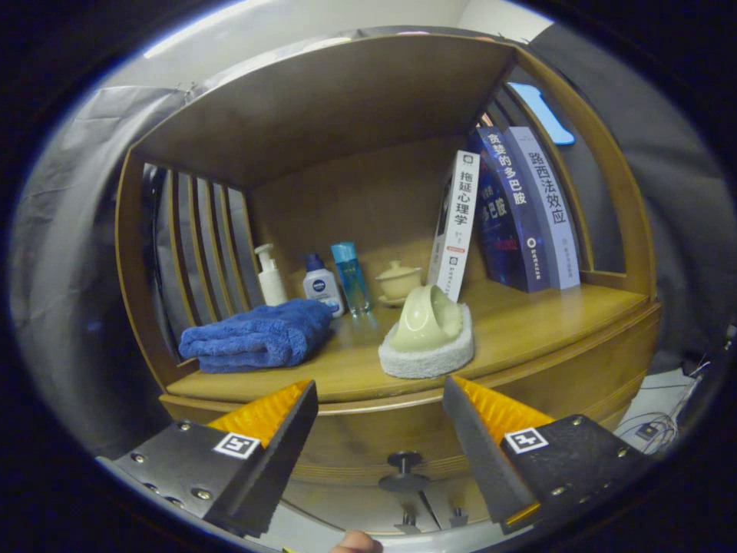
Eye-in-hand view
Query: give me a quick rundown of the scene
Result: A wooden cabinet shelf holds a folded blue cloth, a few bottles, a small lidded cup, a green-handled scrubber and some upright books. Two gripper fingers with orange inner pads reach in from the bottom of the view. Dark fabric hangs around the cabinet.
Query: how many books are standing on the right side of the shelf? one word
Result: Three
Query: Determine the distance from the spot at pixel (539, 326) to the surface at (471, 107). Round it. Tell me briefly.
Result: About 43 cm apart.
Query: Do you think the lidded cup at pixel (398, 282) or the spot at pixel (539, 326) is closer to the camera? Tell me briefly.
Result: The spot at pixel (539, 326) is the nearer one.
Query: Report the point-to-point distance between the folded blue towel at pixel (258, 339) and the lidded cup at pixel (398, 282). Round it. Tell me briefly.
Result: They're about 24 cm apart.
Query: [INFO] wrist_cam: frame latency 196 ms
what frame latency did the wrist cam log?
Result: The wrist cam logged a frame latency of 196 ms.
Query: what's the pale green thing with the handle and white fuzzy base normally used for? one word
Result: Cleaning
